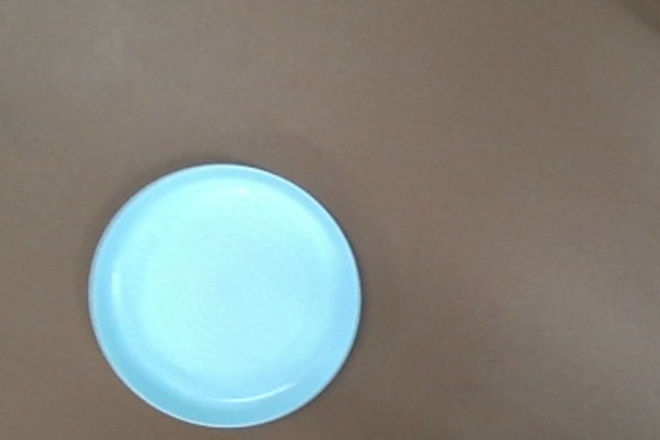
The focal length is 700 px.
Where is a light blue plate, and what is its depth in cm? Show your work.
Pixel: (222, 284)
Edge pixels: (91, 295), (359, 295)
Size in pixels = 359 - 91 = 268 px
Actual size: about 18.6 cm
Depth = focal length * actual size / size in pixels = 700 * 18.6 / 268 = 48.6 cm
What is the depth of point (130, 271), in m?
0.49
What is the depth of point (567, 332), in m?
0.53
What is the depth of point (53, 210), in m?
0.49
